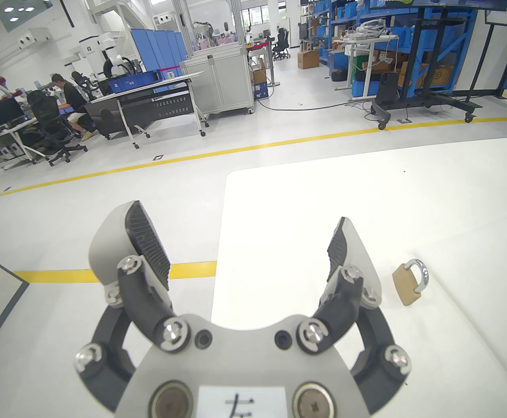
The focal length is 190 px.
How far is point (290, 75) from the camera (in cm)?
450.8
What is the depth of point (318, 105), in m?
2.769
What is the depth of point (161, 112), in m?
2.796
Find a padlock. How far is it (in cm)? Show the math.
Position in the image: (408, 285)
Opposite edges: (404, 263), (419, 297)
Apparent size = √((419 - 404)² + (297 - 263)²) = 37 px
Actual size ≈ 4.2 cm
Depth = focal length · actual size / apparent size = 190 · 4.2 / 37 = 21.6 cm
